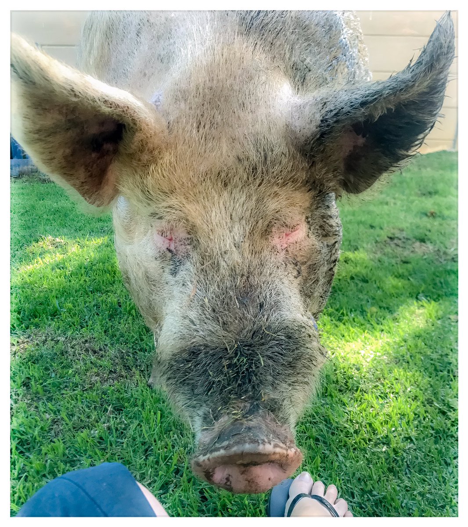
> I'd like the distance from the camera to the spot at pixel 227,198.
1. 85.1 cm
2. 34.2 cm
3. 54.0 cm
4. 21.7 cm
1. 85.1 cm
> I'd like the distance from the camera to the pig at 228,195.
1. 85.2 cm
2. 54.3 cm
1. 85.2 cm
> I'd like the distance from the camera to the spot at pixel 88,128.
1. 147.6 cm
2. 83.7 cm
2. 83.7 cm
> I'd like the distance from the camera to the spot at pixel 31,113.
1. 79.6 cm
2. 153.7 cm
1. 79.6 cm
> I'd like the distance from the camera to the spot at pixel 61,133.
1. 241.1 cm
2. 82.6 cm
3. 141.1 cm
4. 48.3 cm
2. 82.6 cm
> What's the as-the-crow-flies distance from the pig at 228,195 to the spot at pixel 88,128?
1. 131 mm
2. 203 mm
2. 203 mm
